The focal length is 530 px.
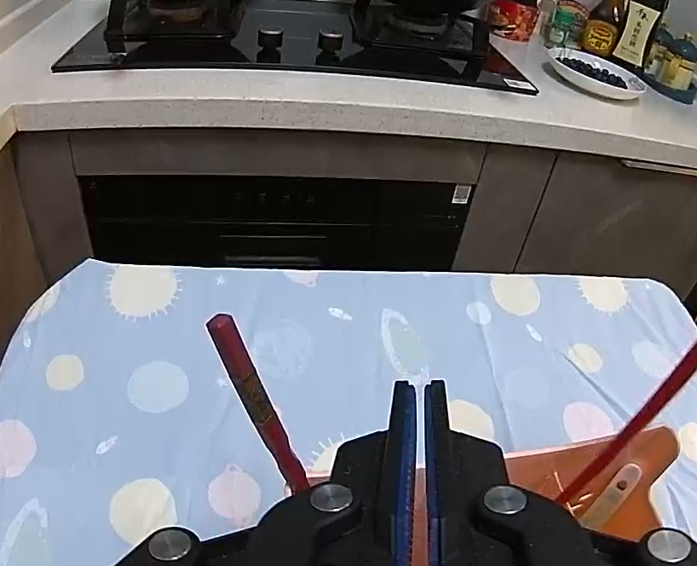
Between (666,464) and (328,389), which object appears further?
(328,389)

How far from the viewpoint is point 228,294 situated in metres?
0.439

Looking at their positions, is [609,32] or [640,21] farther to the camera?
[609,32]

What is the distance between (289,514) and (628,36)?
116.4cm

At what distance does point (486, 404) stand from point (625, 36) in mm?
932

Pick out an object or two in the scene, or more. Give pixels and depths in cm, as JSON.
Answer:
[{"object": "desk", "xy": [146, 387], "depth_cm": 37.2}]

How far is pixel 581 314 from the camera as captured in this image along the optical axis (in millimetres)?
485

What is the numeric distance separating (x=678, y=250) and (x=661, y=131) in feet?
0.980

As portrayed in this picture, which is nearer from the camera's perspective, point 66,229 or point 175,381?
point 175,381

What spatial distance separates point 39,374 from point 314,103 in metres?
0.454

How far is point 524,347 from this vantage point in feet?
1.467

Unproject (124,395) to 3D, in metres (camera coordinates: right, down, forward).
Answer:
(-0.170, 0.084, 0.365)

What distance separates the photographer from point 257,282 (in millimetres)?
450

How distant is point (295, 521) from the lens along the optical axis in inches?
2.88

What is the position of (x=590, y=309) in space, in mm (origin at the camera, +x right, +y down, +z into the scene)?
(245, 29, 493)

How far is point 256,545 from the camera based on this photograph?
0.068 m

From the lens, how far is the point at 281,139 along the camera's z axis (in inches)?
26.70

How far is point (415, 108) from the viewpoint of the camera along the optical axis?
0.659 metres
